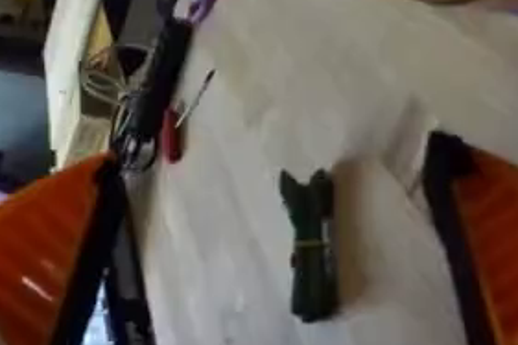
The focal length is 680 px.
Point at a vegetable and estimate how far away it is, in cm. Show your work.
Pixel: (312, 244)
Endpoints: (306, 184), (313, 322)
Size in pixels = sqrt((313 - 306)**2 + (322 - 184)**2) = 138 px
Physical size ~ 9.3 cm
Depth = focal length * physical size / size in pixels = 680 * 9.3 / 138 = 45.8 cm
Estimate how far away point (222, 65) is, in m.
0.717
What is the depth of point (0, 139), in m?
3.718
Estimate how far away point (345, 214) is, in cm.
44.7
